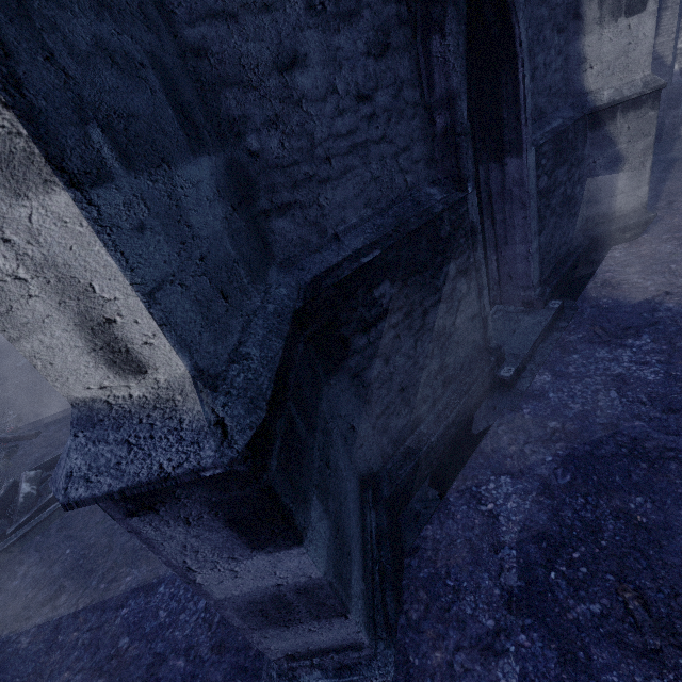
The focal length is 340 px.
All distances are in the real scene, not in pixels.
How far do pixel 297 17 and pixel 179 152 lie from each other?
56.6 inches

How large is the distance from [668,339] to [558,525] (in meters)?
2.93

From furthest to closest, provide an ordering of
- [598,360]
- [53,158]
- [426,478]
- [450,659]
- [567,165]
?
[567,165]
[598,360]
[426,478]
[450,659]
[53,158]

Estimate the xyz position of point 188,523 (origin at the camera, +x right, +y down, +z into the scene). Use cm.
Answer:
(-63, 75, 140)

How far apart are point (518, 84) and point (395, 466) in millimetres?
4350

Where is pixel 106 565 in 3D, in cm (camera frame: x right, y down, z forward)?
(-272, 260, 395)

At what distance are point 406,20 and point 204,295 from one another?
9.77 feet

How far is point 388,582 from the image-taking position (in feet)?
8.24

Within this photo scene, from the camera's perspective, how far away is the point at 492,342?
4.34 meters

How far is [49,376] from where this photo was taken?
1176mm

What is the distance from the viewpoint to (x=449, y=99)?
298 centimetres

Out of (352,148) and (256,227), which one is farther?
(352,148)

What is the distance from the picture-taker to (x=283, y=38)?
6.89ft

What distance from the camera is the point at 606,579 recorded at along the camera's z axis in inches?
97.3

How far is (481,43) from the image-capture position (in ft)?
12.4

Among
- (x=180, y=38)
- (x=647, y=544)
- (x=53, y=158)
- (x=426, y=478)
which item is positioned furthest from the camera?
(x=426, y=478)

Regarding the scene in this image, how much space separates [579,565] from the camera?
2.59 m

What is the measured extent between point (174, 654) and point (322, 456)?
8.43ft

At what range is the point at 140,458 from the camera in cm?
115

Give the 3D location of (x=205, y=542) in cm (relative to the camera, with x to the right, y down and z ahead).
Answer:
(-59, 87, 148)

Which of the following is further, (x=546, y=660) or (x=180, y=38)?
(x=546, y=660)

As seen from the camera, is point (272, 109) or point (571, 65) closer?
point (272, 109)

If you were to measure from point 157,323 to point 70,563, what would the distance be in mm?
4905
